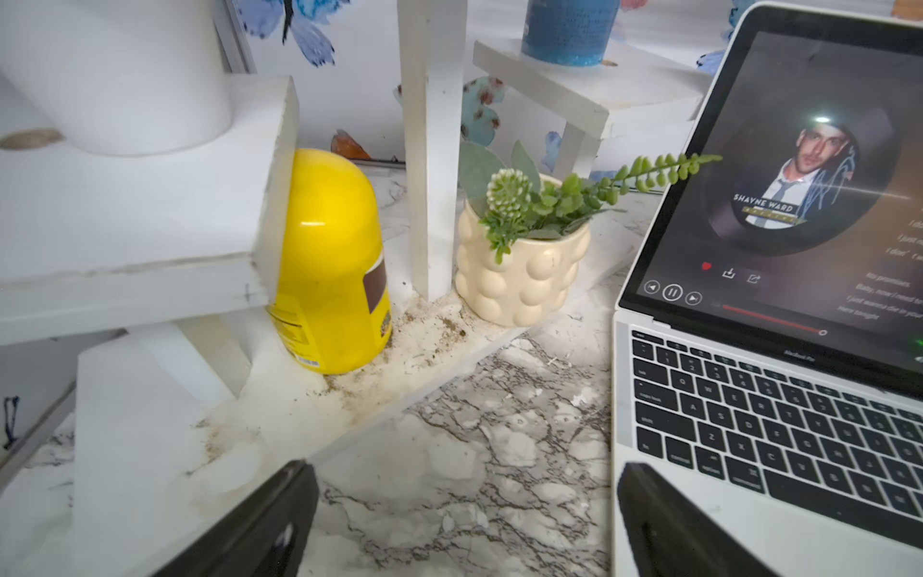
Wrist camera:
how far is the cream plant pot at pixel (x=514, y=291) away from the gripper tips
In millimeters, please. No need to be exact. 147 mm
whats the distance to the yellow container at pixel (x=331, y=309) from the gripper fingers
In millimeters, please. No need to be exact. 120 mm
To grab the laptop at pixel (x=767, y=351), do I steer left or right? Right
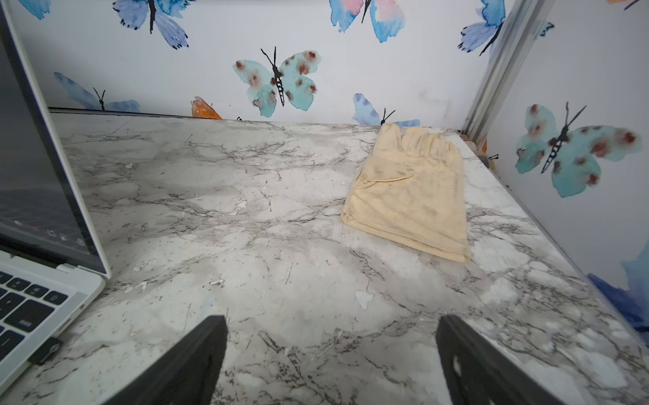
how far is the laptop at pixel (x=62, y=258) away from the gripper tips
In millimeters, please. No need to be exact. 239 mm
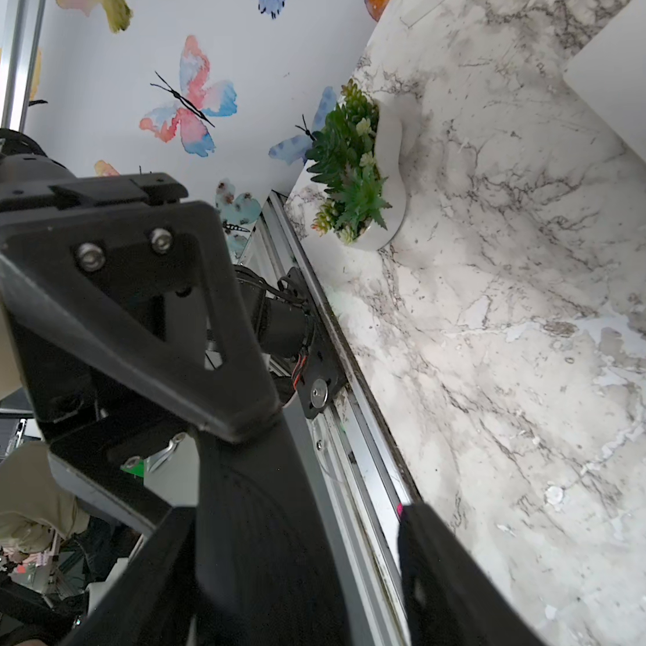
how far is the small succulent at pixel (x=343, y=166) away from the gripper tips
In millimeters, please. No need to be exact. 346 mm
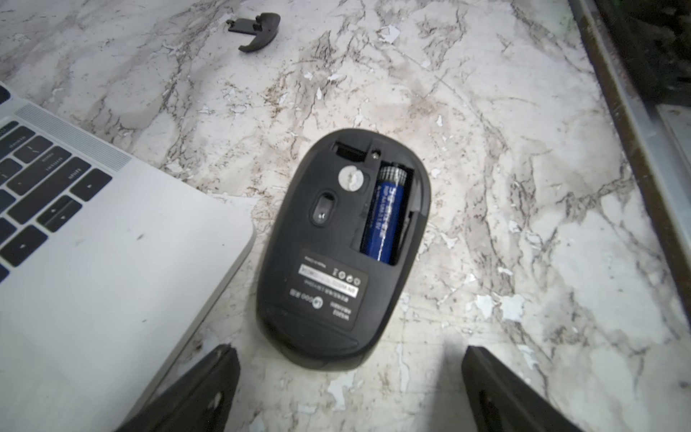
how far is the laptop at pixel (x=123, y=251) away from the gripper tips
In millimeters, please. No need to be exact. 118 mm
